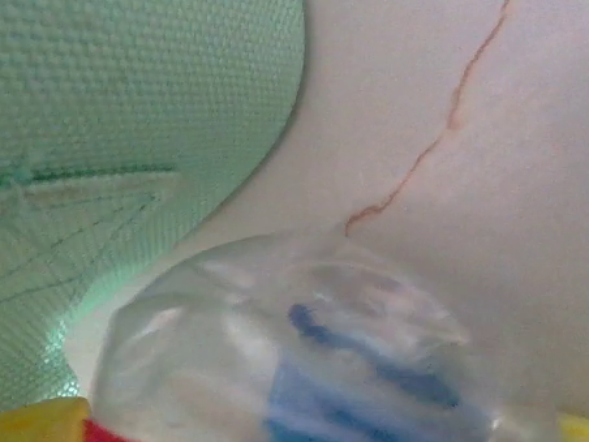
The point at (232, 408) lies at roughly 0.087 m from the camera.
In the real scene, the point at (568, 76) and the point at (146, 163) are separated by 0.063 m, point to point.
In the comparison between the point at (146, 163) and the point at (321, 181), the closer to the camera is the point at (146, 163).
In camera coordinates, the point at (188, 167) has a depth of 0.083 m.
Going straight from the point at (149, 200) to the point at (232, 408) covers 0.038 m.
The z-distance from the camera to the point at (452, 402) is 0.089 m.
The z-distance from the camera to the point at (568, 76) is 0.076 m.
